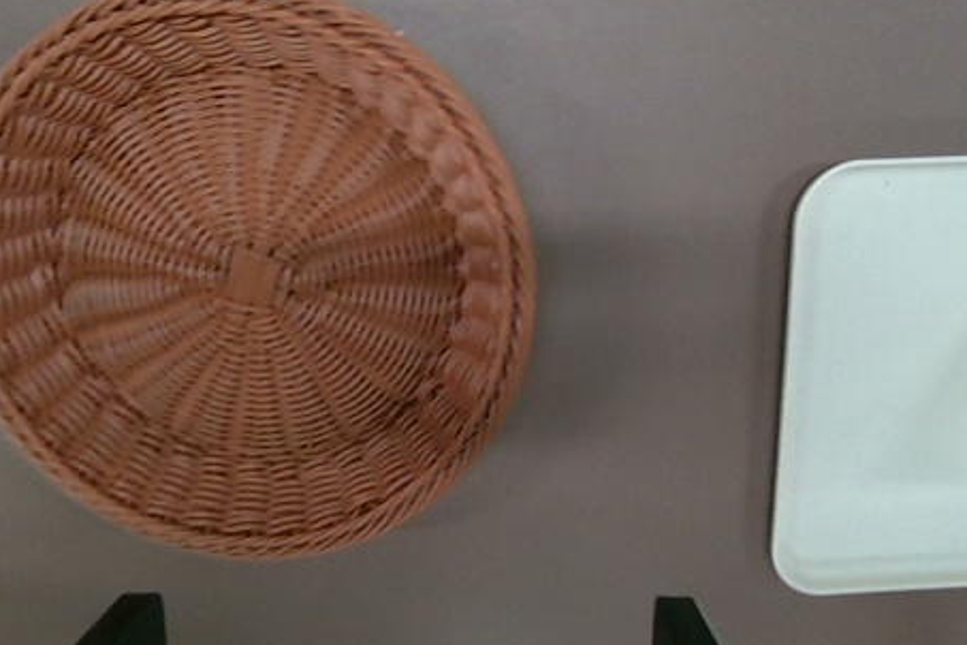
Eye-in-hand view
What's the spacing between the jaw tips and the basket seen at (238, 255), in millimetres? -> 318mm
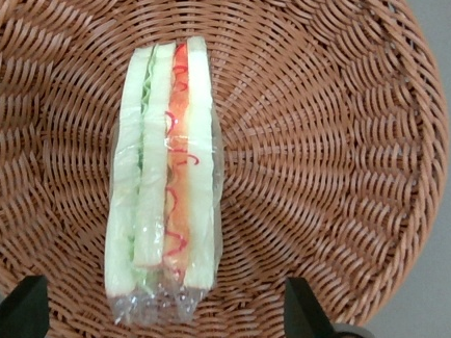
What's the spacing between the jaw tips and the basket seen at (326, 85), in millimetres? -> 172mm
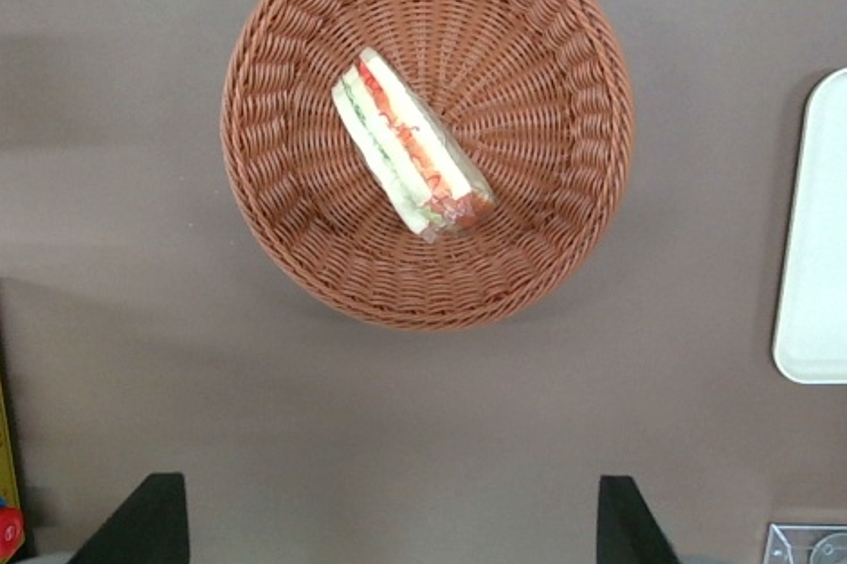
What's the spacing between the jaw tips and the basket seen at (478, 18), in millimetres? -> 420mm
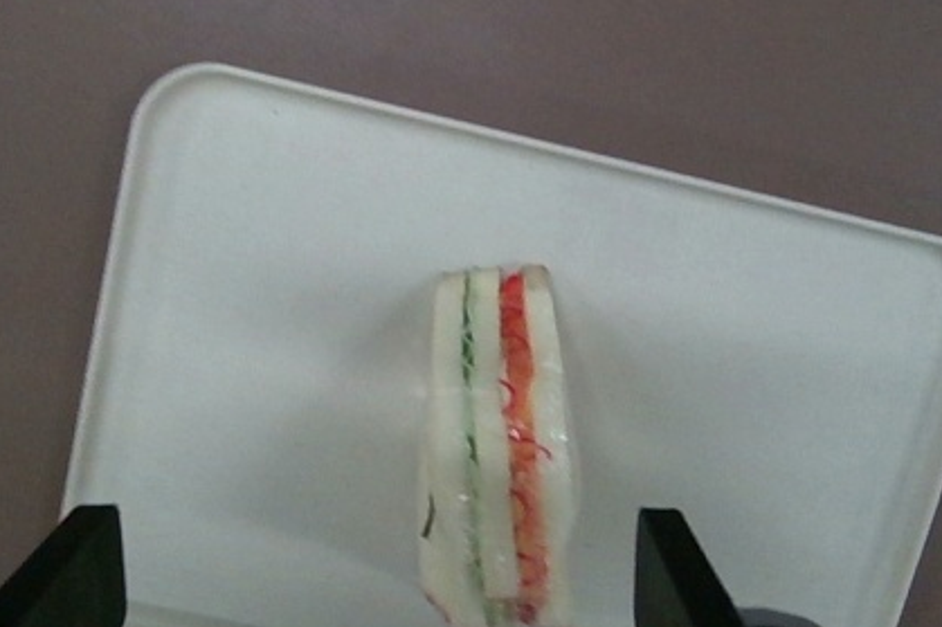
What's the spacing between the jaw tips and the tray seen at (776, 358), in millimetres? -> 270mm
